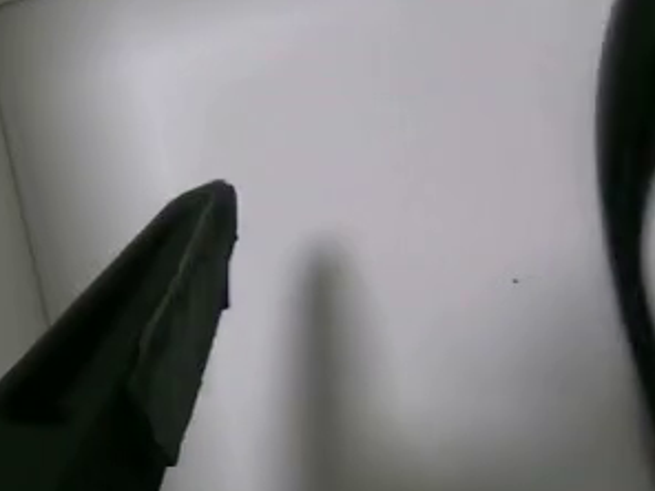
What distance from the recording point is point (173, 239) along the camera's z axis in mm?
111

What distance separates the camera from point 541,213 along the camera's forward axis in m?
0.166

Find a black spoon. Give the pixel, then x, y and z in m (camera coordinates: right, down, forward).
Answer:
(625, 197), at (0.066, -0.011, 0.152)

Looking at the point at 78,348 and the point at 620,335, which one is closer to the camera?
the point at 78,348

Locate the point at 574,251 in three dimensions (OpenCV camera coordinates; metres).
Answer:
(0.058, 0.001, 0.163)

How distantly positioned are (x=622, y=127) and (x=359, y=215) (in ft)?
0.211

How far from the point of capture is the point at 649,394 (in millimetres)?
154

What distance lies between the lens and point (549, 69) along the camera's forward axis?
0.168 meters

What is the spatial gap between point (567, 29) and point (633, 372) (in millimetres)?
83

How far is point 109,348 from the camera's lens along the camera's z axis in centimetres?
9.3

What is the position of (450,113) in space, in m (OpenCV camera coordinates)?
(0.030, -0.032, 0.173)

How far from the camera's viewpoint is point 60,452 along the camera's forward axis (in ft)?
0.258

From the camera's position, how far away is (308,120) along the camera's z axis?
0.180 m

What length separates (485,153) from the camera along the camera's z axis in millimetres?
171

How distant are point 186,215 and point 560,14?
0.106 m

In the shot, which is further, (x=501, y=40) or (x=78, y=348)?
(x=501, y=40)
